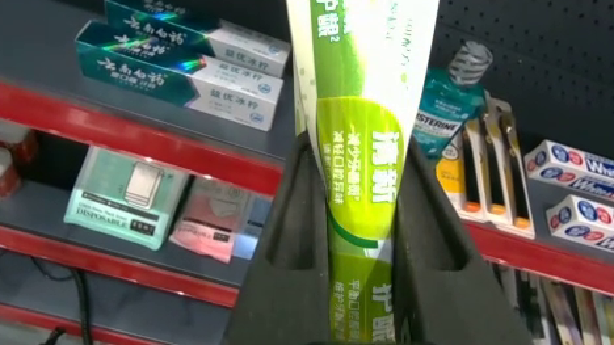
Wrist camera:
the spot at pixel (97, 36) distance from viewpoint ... 451 mm
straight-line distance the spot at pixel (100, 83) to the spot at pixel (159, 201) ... 357 mm
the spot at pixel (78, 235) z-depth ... 792 mm
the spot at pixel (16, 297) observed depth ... 1071 mm
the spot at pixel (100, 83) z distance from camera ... 476 mm
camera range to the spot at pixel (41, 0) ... 528 mm
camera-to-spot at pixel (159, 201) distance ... 796 mm
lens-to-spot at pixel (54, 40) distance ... 495 mm
